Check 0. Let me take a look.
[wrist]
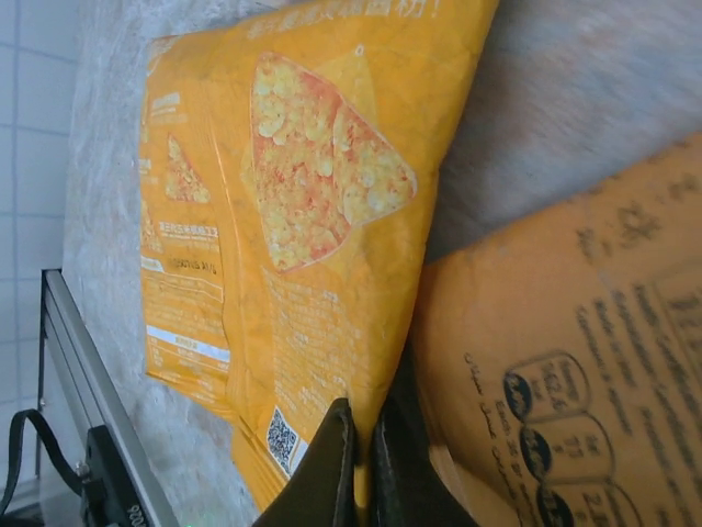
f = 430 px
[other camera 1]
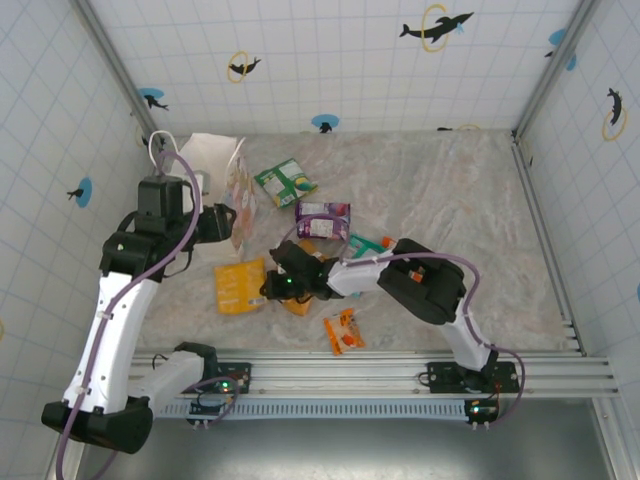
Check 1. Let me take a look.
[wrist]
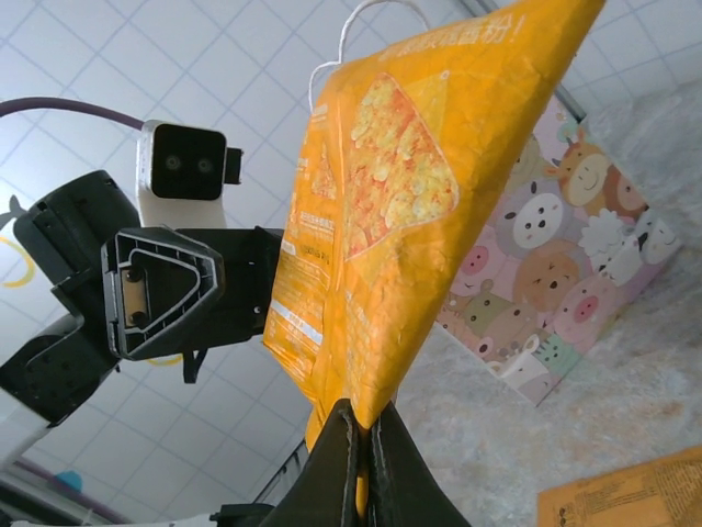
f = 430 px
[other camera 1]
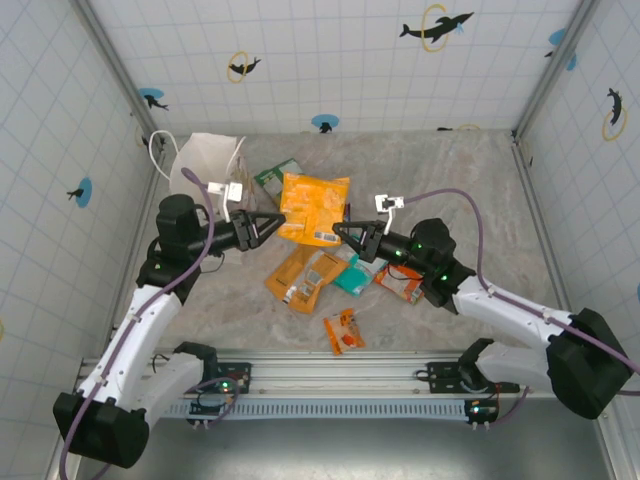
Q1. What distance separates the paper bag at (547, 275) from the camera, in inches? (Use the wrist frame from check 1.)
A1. 14.7 inches

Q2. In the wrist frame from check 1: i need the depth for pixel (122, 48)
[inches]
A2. 23.8 inches

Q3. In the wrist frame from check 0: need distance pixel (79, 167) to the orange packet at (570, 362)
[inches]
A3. 14.3 inches

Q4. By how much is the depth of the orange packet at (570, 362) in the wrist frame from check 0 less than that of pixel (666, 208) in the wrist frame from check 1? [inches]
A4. 15.3 inches

